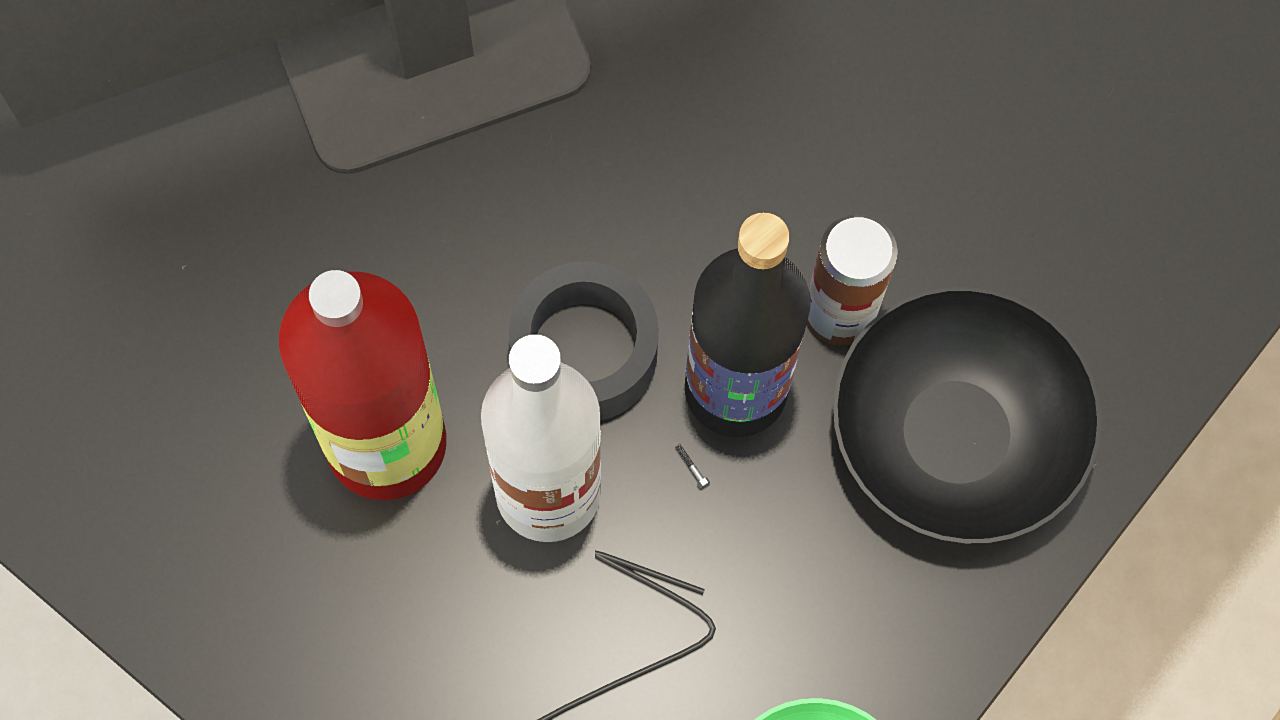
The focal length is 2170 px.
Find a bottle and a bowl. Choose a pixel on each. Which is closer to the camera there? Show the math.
Bottle: pixel (746, 331), depth: about 138.2 cm
Bowl: pixel (967, 415), depth: about 157.9 cm
Compare the depths: 138.2 < 157.9
Closer: bottle
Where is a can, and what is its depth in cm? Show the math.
Location: (850, 277)
Edge pixels: (813, 270), (885, 289)
Size in the image = sqrt((885 - 813)^2 + (289 - 270)^2) = 74 px
Physical size: about 5.1 cm
Depth = focal length * physical size / size in the image = 2170 * 5.1 / 74 = 149.6 cm
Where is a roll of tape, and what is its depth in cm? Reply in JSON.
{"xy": [606, 295], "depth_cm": 157.7}
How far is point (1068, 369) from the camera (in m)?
1.56
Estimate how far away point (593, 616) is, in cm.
153.2
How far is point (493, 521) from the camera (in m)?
1.55
